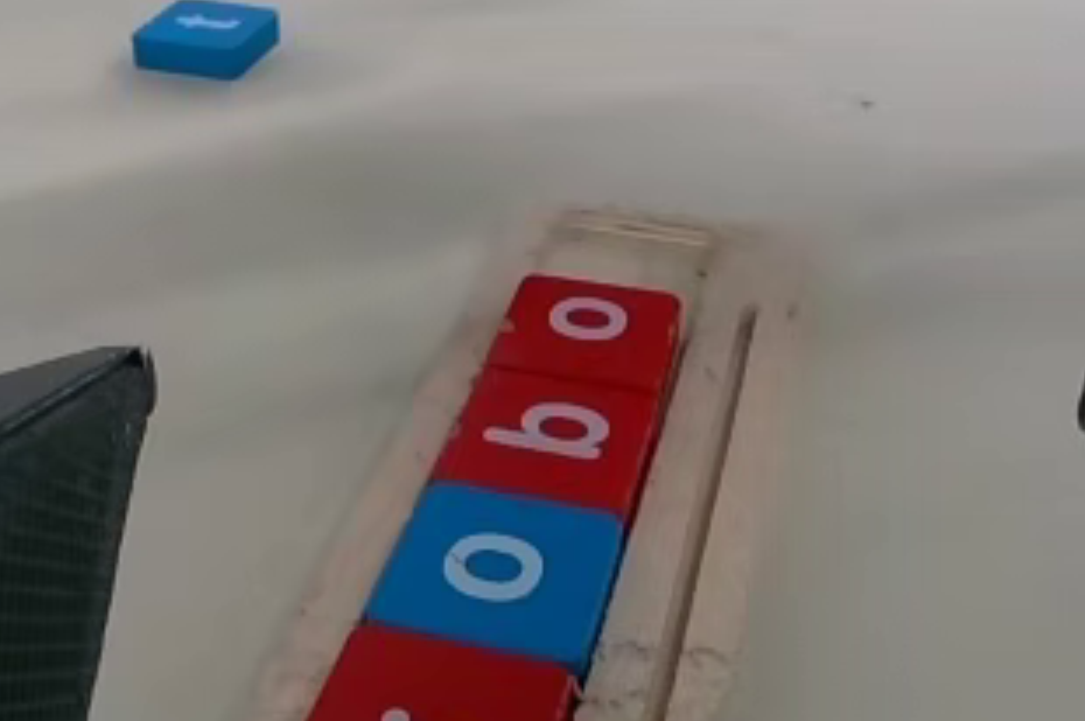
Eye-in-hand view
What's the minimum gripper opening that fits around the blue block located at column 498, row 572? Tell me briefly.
roughly 0.031 m

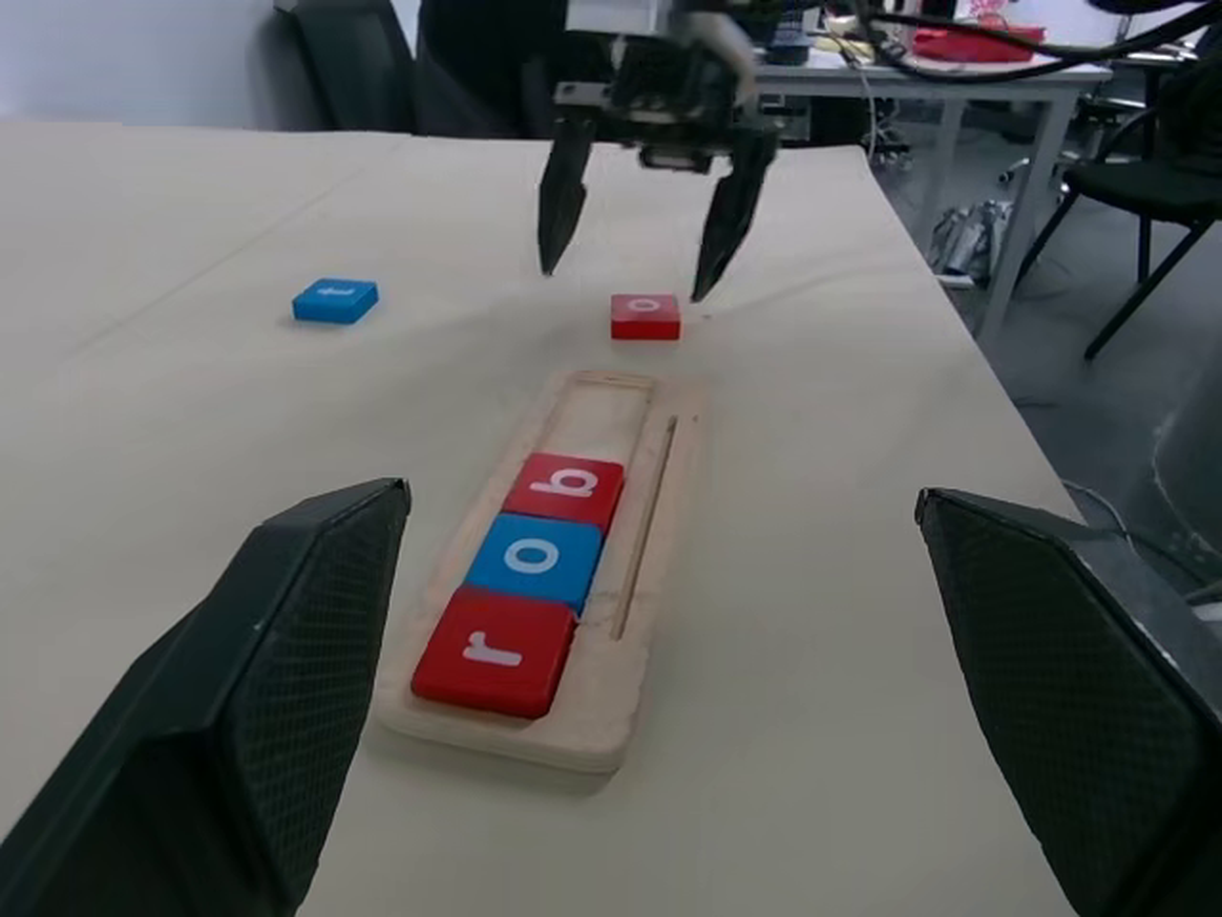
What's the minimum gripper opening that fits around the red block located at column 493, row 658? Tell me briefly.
roughly 0.032 m

